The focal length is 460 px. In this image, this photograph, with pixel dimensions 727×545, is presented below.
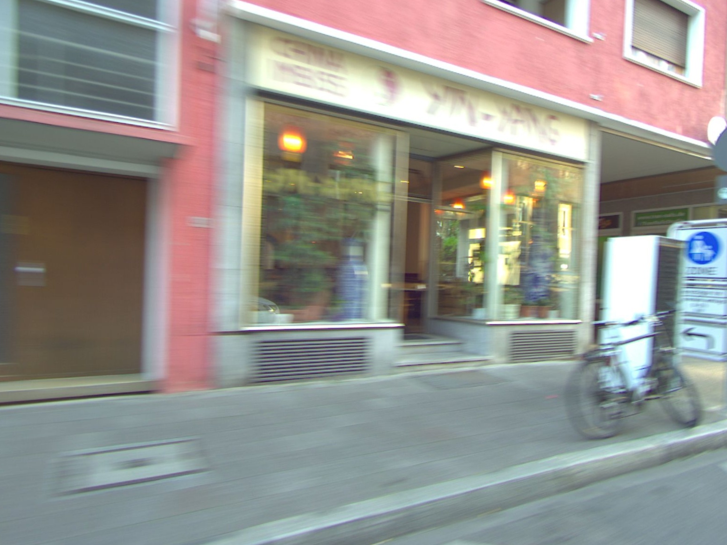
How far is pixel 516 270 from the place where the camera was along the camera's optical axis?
8153 millimetres

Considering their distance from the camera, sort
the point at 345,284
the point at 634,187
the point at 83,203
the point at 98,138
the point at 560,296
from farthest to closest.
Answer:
the point at 634,187, the point at 560,296, the point at 345,284, the point at 83,203, the point at 98,138

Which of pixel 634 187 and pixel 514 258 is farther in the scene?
pixel 634 187

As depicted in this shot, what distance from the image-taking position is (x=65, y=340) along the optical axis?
444 centimetres

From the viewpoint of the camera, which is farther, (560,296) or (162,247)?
(560,296)

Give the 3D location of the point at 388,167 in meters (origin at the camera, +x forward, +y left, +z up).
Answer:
(6.24, -0.33, 1.36)

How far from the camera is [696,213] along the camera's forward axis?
42.9 feet

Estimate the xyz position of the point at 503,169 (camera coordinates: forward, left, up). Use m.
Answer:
(8.50, -2.55, 1.79)

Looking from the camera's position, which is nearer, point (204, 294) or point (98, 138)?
point (98, 138)

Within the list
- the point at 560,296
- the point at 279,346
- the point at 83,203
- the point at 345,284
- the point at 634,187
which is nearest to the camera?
the point at 83,203

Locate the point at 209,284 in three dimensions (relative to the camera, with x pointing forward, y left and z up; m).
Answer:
(4.87, 1.66, -0.12)

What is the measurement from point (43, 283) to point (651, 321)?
605 cm

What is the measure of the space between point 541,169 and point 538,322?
233cm

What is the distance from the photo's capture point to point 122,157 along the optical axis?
14.6 feet

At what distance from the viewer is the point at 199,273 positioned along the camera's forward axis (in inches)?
190

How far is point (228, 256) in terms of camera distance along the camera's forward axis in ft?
16.2

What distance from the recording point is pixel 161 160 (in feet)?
14.7

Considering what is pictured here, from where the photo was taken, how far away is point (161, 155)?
4508 mm

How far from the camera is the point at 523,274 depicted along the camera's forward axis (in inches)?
317

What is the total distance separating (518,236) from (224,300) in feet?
16.8

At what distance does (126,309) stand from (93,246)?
69cm

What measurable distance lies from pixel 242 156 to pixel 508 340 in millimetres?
4659

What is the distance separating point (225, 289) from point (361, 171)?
2.29 meters
